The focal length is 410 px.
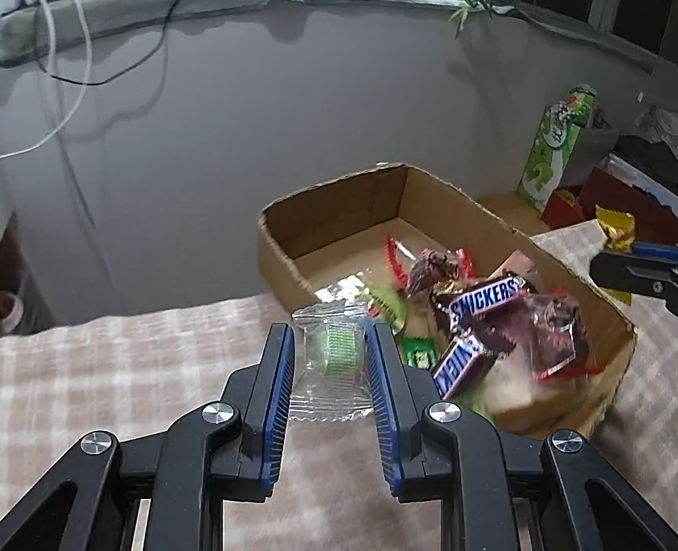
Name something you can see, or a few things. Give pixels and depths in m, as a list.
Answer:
- cardboard box (339, 215): 0.341 m
- green carton (560, 143): 0.767 m
- checked beige cloth (43, 400): 0.208 m
- green sweet (333, 354): 0.114 m
- yellow packet (617, 229): 0.169 m

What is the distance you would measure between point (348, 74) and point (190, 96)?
0.820 ft

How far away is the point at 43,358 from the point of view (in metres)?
0.226

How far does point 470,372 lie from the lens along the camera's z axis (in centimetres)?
21.0

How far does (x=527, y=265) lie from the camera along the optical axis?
0.289 metres

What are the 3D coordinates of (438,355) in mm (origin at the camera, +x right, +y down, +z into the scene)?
(66, 54, 261)

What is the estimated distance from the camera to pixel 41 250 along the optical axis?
589 millimetres

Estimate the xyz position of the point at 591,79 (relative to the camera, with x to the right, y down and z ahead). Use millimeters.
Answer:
(619, -455, 758)

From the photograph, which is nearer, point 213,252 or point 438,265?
point 438,265

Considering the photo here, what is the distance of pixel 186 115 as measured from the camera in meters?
0.540

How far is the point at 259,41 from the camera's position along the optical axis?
1.645 feet

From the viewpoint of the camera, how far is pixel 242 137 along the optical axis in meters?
0.597

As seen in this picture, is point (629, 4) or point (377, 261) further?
point (629, 4)

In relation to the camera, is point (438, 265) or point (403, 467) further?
point (438, 265)

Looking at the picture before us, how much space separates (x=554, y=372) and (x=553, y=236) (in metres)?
0.257

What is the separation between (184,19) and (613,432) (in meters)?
0.655

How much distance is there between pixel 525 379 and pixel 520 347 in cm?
2.3

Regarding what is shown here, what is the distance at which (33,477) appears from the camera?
170 mm
